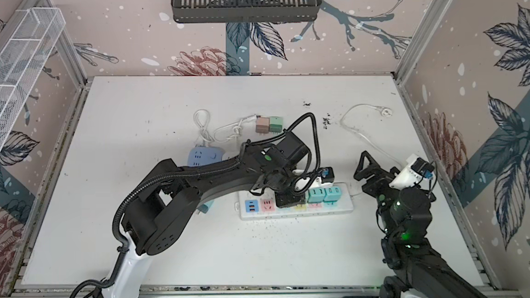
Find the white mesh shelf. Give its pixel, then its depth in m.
(32, 31), 0.926 m
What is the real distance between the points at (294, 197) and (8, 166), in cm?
74.0
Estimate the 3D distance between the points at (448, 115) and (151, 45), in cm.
97.8
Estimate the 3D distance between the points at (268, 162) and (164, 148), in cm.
45.6
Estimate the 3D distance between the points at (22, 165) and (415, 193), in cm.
99.0
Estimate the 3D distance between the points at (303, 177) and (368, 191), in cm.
15.8
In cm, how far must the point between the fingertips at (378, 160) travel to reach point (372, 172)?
10.1
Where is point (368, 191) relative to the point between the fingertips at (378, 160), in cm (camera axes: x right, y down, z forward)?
-5.5, 5.9, -7.1
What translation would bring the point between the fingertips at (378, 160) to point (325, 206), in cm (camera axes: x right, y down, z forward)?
-12.4, 12.8, 3.6
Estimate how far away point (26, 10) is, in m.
0.902
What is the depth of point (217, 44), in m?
1.180
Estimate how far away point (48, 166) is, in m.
1.062
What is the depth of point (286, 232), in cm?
87.8
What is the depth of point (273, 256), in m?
0.837
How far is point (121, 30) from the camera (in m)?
1.122
